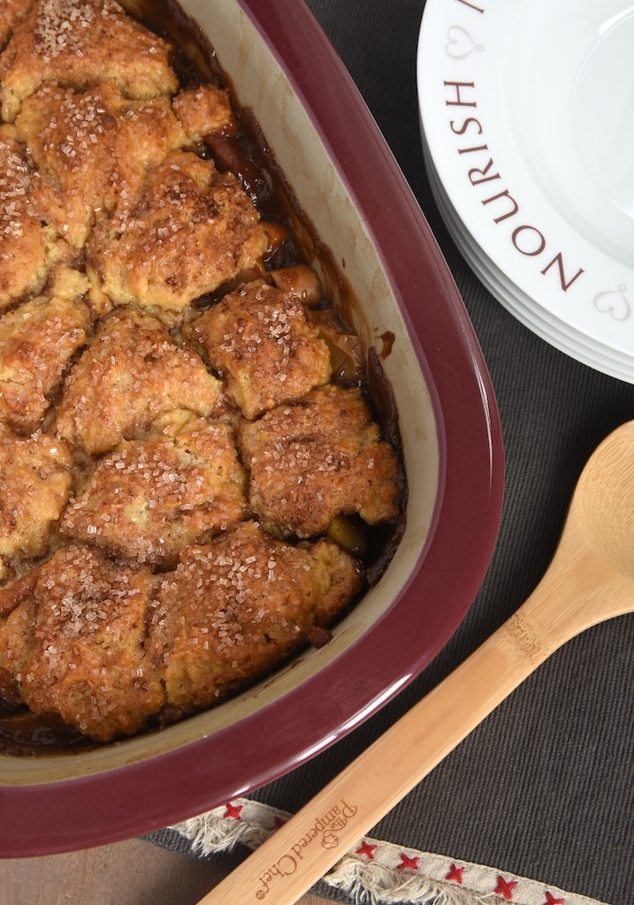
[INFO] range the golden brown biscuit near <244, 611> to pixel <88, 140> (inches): 7.1
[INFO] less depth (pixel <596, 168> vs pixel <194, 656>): pixel <194, 656>
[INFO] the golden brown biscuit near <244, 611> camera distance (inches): 17.5
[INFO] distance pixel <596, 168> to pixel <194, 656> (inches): 9.7
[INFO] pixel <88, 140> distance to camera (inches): 18.9
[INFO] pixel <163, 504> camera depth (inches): 17.9
